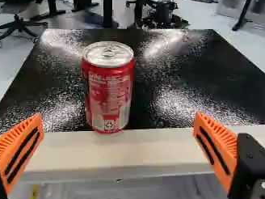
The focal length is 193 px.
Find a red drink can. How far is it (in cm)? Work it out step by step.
Pixel: (108, 87)
Opposite edges: (86, 87), (131, 87)
Span in the image = 131 - 86 = 45 px
Physical span ≈ 5.0 cm
Depth = focal length × physical span / span in the image = 193 × 5.0 / 45 = 21.4 cm
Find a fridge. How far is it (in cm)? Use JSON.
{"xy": [175, 145], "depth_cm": 23.0}
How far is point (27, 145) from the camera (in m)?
0.15
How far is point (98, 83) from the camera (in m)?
0.20
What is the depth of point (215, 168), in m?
0.14
